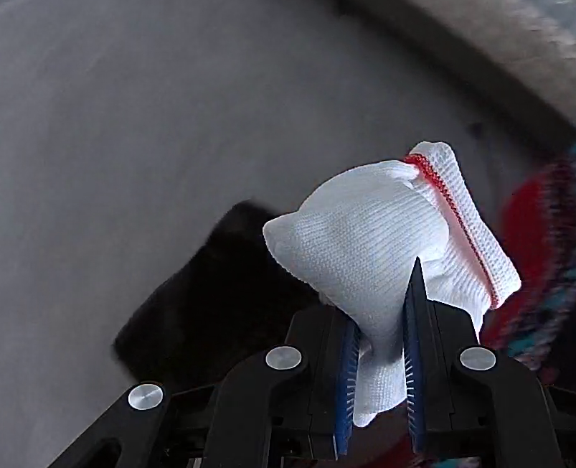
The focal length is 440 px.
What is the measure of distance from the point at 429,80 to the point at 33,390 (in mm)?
1283

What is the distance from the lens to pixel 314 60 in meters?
1.182

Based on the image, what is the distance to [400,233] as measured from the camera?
104 millimetres

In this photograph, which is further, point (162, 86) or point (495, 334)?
point (162, 86)

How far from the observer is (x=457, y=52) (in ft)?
3.057

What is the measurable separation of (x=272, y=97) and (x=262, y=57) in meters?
0.155

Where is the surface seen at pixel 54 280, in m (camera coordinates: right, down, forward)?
(-0.511, 0.112, 0.866)

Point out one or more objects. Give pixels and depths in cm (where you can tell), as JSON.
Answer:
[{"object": "black bag", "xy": [210, 300], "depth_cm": 72.6}, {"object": "red hem", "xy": [457, 218]}]

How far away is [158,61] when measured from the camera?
115.2 cm

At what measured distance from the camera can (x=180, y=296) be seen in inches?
26.20

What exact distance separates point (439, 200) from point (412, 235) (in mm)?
33

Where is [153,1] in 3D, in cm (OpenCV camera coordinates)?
(-48.2, -73.5, 127.6)

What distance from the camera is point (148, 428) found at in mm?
67

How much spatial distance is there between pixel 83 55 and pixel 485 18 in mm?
1111

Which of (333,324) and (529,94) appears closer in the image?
(333,324)

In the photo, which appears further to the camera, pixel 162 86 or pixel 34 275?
pixel 162 86

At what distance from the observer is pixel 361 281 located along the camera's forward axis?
9.9 cm

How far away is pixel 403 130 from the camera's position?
109.2 cm
